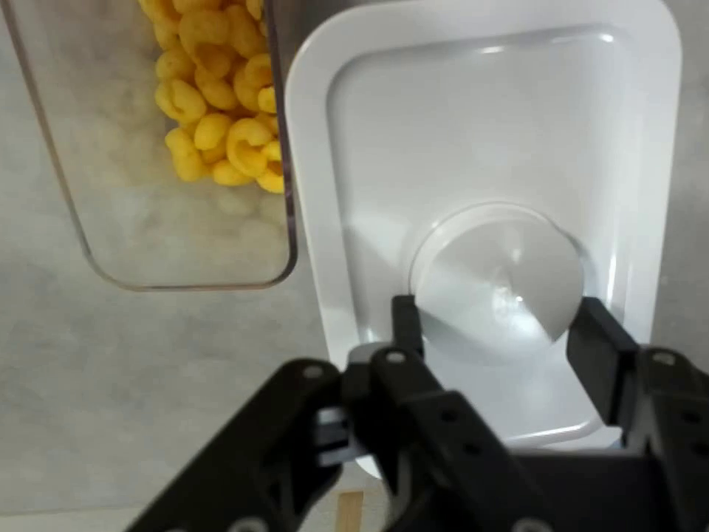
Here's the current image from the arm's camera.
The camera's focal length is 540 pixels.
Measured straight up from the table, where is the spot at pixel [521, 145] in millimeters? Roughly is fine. Its height is 233 mm.
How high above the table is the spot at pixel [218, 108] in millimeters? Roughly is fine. It's 28 mm up.
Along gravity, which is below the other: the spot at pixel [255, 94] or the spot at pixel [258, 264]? The spot at pixel [258, 264] is lower.
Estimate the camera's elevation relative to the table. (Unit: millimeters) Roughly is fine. It's 381 mm up.
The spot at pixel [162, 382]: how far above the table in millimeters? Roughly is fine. Its height is 0 mm.
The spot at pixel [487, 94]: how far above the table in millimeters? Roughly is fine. Its height is 233 mm.
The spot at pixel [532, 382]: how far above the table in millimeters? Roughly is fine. Its height is 243 mm.
